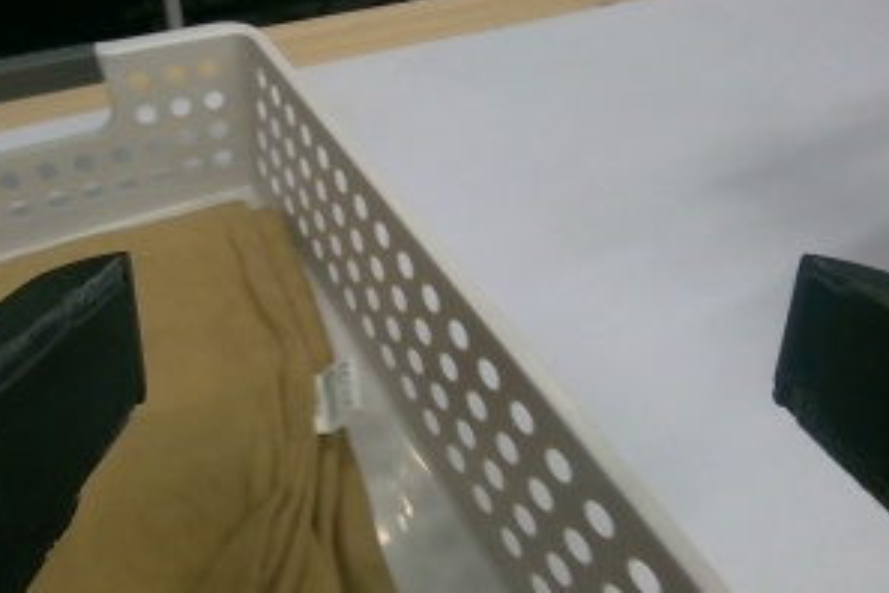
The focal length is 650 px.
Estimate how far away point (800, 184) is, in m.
0.374
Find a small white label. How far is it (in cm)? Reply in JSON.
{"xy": [336, 384], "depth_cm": 22.1}
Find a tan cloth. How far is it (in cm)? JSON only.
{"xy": [222, 507], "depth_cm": 19.3}
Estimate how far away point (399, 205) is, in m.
0.205
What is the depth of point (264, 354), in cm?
23.6
